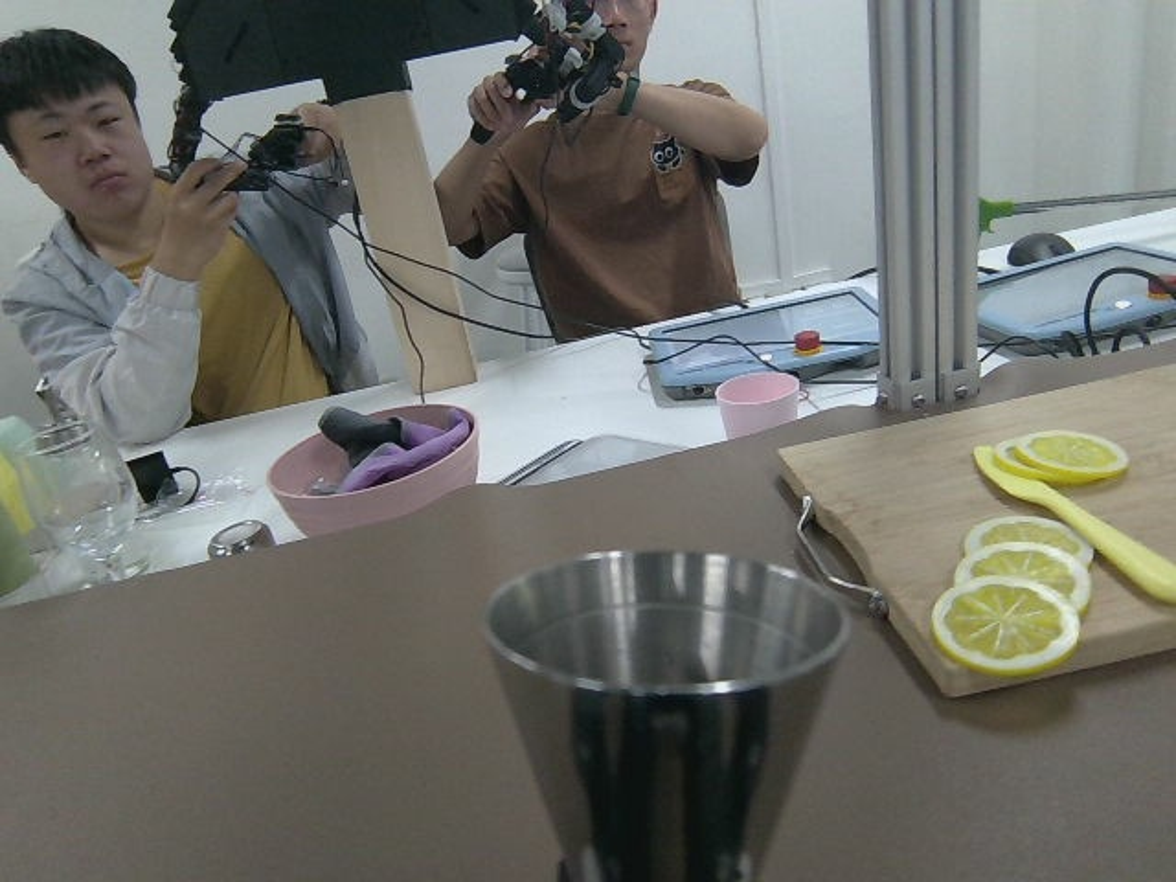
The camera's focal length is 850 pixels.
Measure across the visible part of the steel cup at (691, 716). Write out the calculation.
True size ≈ 5.7 cm
Opposite edges: (513, 716), (816, 716)
Apparent size = 816 - 513 = 303 px
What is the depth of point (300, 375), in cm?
150.9
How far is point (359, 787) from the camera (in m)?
0.391
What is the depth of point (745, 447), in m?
0.632
